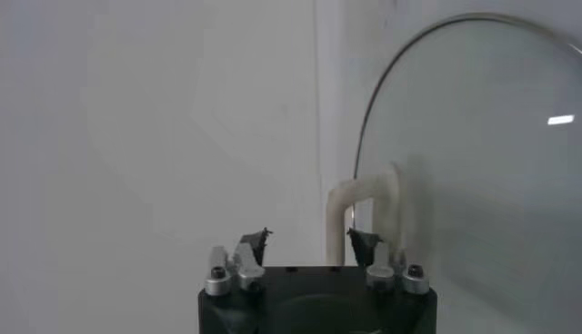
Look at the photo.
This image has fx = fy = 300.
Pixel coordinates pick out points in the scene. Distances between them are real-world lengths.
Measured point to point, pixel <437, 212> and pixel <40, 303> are 59.7 centimetres apart.
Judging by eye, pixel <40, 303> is 47.1 centimetres from the camera.
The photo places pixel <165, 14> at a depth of 50.3 centimetres.
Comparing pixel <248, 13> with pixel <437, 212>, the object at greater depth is pixel <248, 13>.
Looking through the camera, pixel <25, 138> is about 46.5 centimetres away.
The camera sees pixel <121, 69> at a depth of 49.1 centimetres.
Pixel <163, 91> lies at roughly 50.4 centimetres from the camera.
